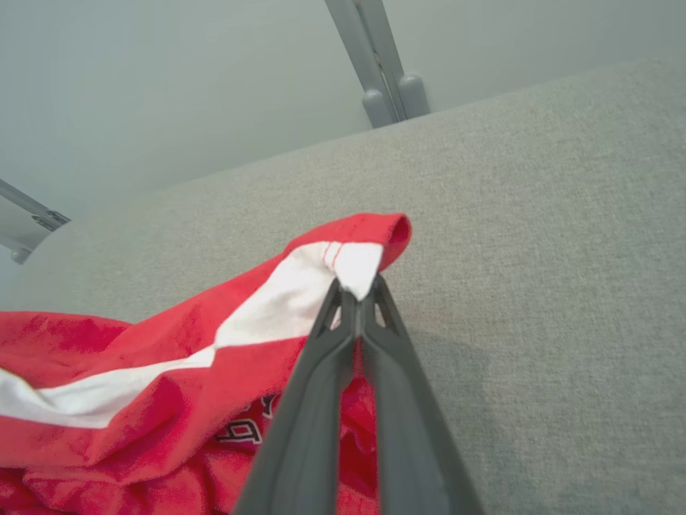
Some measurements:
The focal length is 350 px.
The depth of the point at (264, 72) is 0.590 meters.
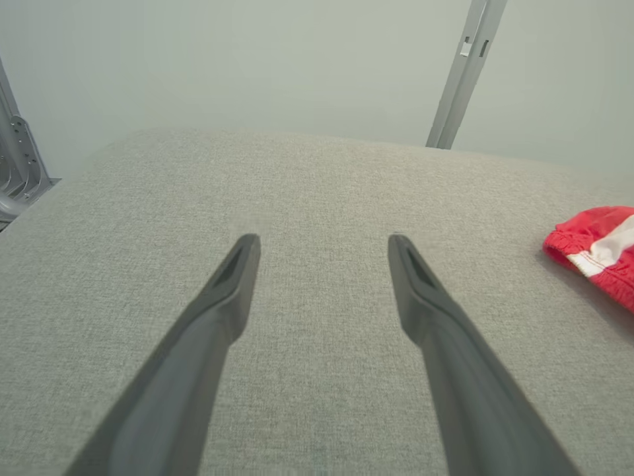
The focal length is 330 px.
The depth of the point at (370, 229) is 0.291 meters.
